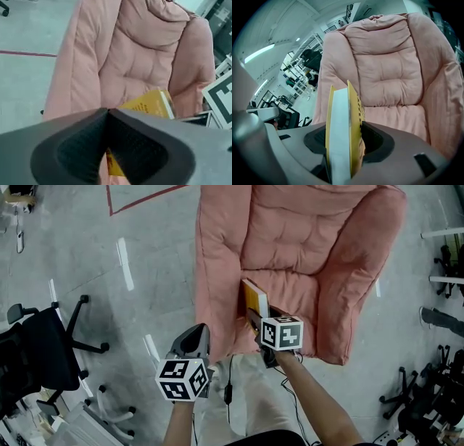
* **est. distance the surface at (29, 96) to the surface at (66, 11):** 142.2 cm
* **straight-line distance the surface at (100, 113) to the surface at (139, 74):** 46.0 cm
* **the surface at (196, 34)/the surface at (29, 96) farther from lens:** The surface at (29, 96)
* **the surface at (196, 34) distance from the surface at (143, 46):** 27.5 cm
* **relative depth the surface at (29, 110) wrt the surface at (143, 46):** 22.5 cm
* **range to the surface at (139, 74):** 55.0 cm
